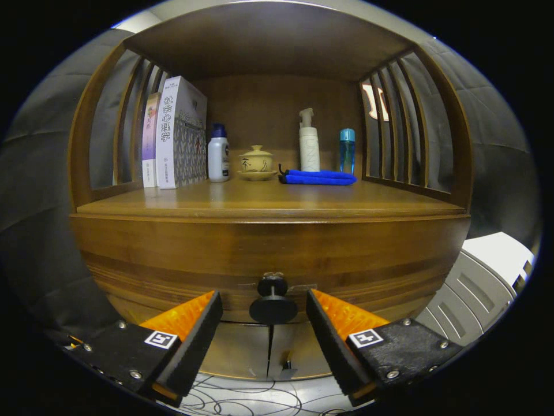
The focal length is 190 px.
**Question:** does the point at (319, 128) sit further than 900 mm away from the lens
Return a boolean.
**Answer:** false

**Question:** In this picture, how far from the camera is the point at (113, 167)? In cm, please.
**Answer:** 22.1

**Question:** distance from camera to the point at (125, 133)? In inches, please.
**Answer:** 9.1

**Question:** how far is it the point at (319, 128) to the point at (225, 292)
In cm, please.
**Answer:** 48.6

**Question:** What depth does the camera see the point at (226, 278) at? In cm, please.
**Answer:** 14.6

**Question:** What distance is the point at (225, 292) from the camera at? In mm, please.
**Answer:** 149

